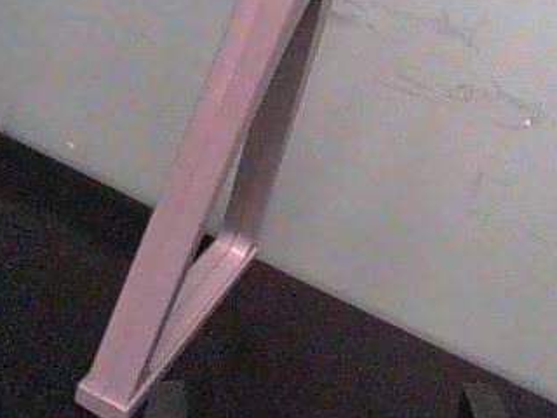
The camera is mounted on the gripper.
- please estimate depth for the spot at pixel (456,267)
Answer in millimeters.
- about 419 mm
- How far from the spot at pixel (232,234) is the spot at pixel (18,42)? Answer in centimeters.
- about 19.8 cm
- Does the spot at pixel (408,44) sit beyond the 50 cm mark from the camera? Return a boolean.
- false
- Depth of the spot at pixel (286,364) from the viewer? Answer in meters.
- about 0.372 m
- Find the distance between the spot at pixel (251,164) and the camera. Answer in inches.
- about 15.2 in
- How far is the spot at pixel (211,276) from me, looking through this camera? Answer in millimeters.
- about 393 mm
